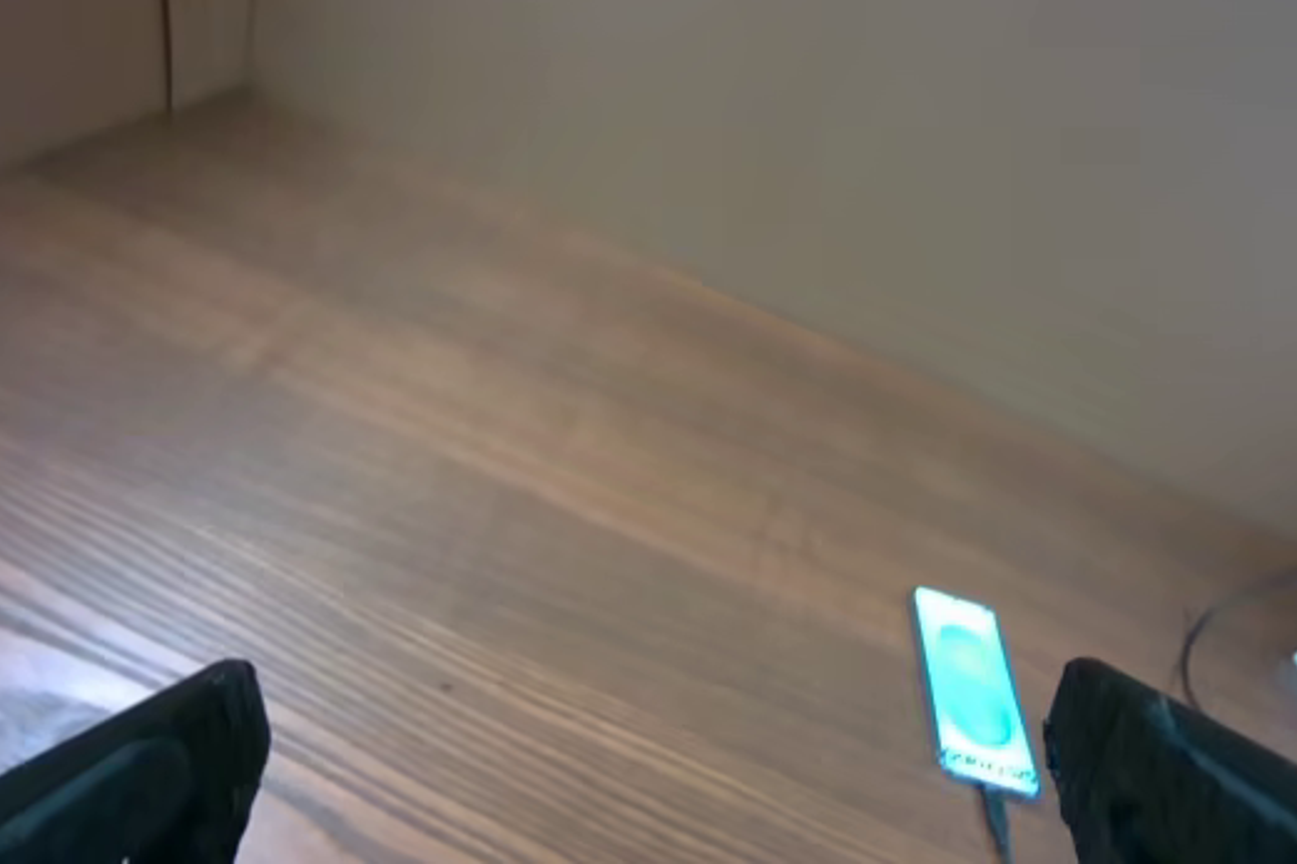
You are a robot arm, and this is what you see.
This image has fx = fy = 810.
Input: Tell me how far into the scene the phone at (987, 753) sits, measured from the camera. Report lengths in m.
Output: 0.508 meters
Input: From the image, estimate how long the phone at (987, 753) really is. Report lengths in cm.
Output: 14.1 centimeters
